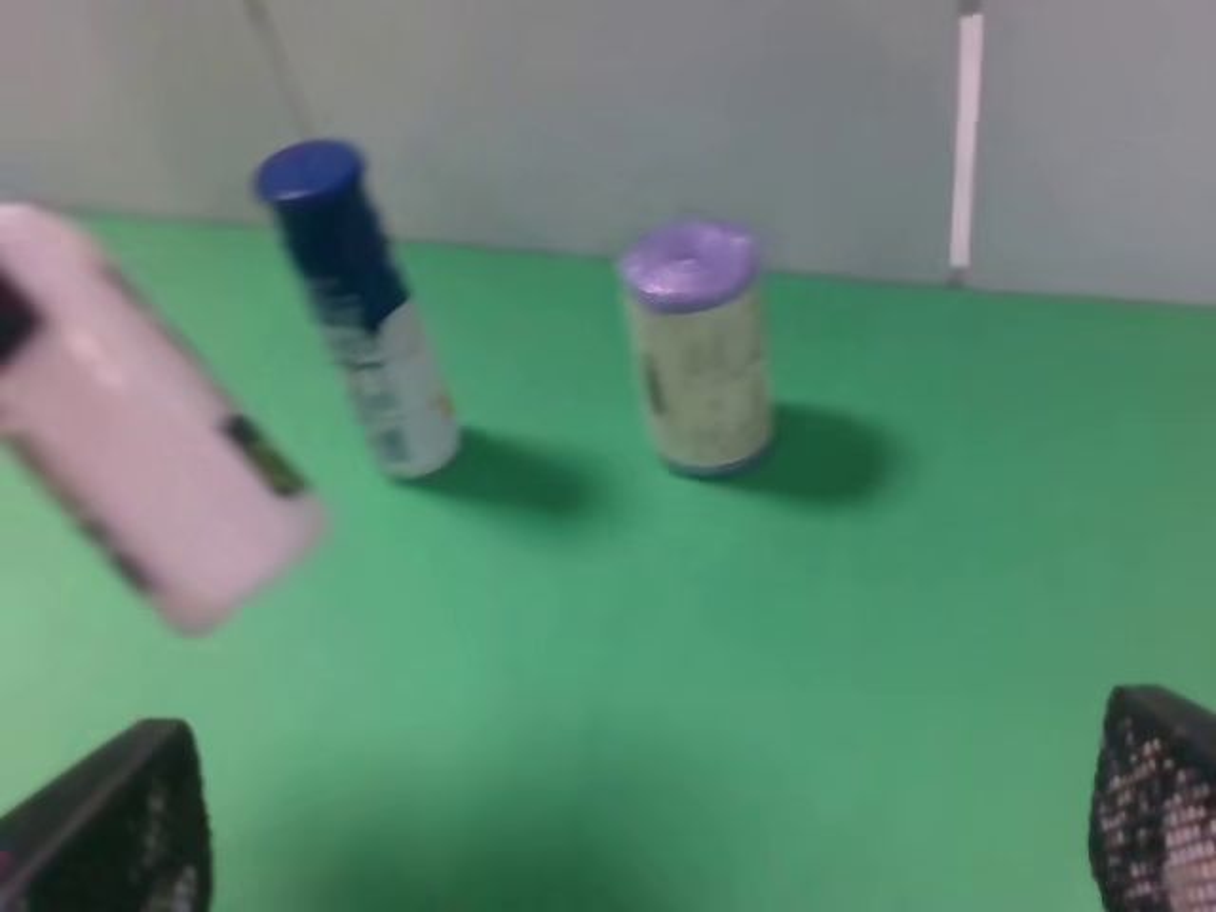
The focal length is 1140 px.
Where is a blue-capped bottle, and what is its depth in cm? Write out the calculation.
Location: (352, 306)
Endpoints: (319, 326), (409, 290)
Size in pixels = sqrt((409 - 319)**2 + (326 - 290)**2) = 97 px
True size ~ 4.2 cm
Depth = focal length * true size / size in pixels = 1140 * 4.2 / 97 = 49.4 cm
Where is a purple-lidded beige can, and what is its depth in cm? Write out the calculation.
Location: (698, 342)
Endpoints: (680, 222), (724, 471)
Size in pixels = sqrt((724 - 680)**2 + (471 - 222)**2) = 253 px
True size ~ 11.7 cm
Depth = focal length * true size / size in pixels = 1140 * 11.7 / 253 = 52.7 cm
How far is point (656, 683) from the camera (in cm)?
46.7
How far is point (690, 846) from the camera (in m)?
0.414
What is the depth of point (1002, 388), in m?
0.567
